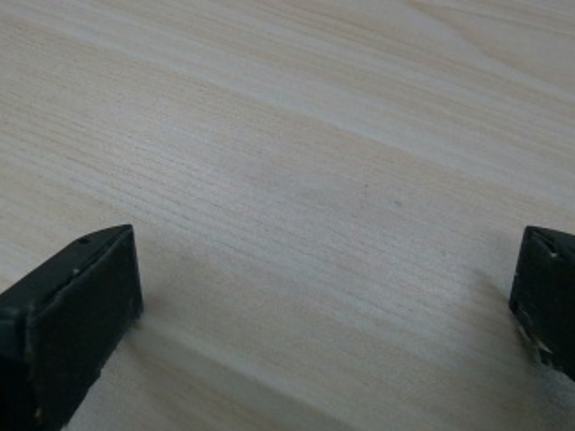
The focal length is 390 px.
- I want to know how far the spot at (x=44, y=51) is from the camera.
A) 4 cm
B) 7 cm
C) 14 cm
- C)
- Is the spot at (x=369, y=239) nearer the camera than the spot at (x=245, y=72), or is it the reverse?
A) the spot at (x=245, y=72)
B) the spot at (x=369, y=239)
- B)
- So which is further, the spot at (x=521, y=412) or the spot at (x=426, y=205)?
A) the spot at (x=426, y=205)
B) the spot at (x=521, y=412)
- A)
- Find the depth of the spot at (x=547, y=74).
A) 27 cm
B) 13 cm
C) 53 cm
D) 7 cm
- B)
